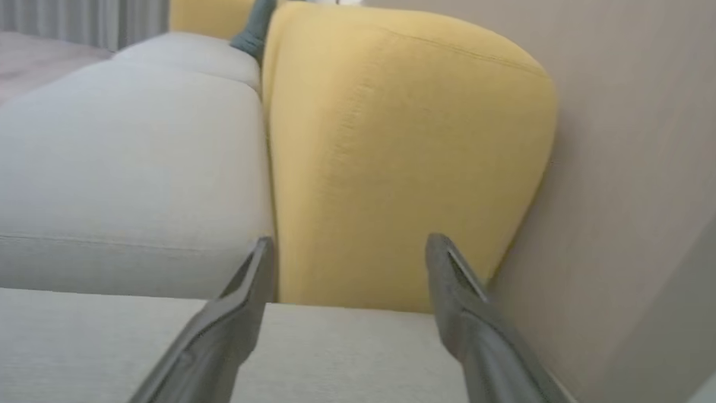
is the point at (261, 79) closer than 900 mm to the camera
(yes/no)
no
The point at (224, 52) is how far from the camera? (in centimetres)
193.3
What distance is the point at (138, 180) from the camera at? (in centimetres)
55.4
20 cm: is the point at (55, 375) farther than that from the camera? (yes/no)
yes
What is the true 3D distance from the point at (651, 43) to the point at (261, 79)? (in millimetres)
1668
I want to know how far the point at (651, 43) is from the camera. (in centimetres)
41.5
